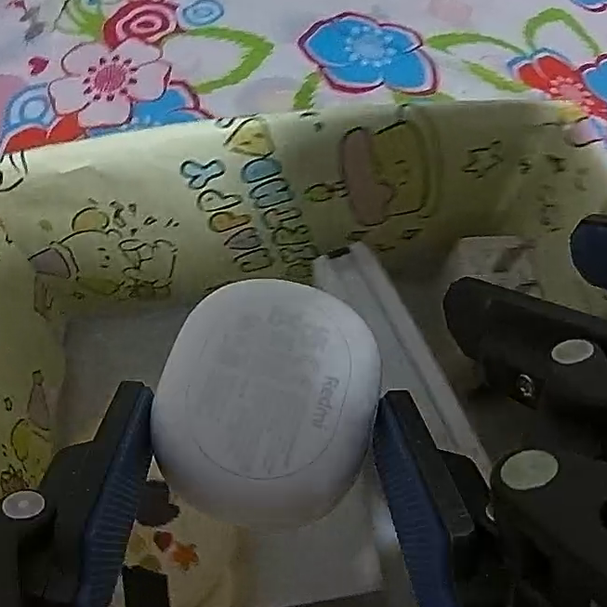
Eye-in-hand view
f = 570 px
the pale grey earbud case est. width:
43 mm
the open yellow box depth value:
165 mm
